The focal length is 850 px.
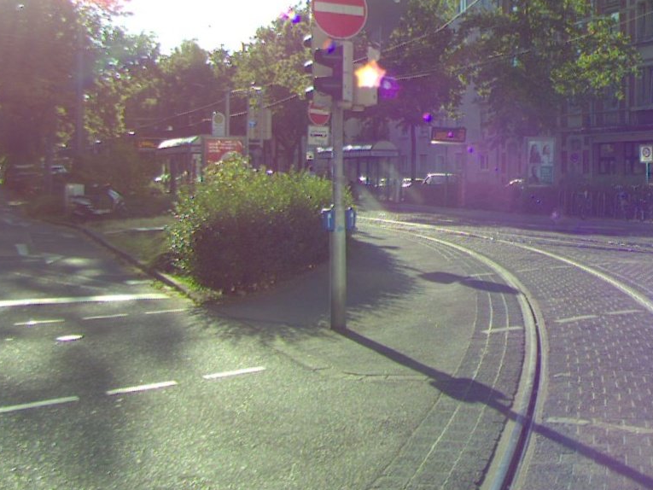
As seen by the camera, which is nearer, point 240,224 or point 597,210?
point 240,224

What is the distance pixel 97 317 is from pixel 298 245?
4107 mm

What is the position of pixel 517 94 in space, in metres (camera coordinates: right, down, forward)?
(8.36, -6.36, 36.34)

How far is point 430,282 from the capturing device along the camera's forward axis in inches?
462

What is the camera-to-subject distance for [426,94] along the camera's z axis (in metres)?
45.0

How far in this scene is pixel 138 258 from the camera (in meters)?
17.0

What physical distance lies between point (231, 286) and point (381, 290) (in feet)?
8.01

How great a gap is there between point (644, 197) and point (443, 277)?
1881 cm

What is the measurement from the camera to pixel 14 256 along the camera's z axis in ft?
59.5

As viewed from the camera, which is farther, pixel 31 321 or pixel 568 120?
pixel 568 120

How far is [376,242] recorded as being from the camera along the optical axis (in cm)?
1778

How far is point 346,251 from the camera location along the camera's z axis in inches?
621

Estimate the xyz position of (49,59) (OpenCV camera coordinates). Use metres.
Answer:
(-14.81, -9.91, 50.24)

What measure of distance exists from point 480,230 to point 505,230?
0.68 meters

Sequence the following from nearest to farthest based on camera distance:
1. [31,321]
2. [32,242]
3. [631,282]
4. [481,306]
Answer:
1. [481,306]
2. [31,321]
3. [631,282]
4. [32,242]

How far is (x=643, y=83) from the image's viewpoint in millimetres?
43336

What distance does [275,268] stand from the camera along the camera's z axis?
41.6 feet

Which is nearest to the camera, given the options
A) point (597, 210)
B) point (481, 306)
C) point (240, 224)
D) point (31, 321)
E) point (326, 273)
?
point (481, 306)

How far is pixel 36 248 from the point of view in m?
20.2

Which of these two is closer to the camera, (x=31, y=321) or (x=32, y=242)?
(x=31, y=321)

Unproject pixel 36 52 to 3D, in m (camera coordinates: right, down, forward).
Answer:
(-15.33, -10.15, 49.80)

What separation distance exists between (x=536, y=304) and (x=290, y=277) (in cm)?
455

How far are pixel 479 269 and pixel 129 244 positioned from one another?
9344 mm
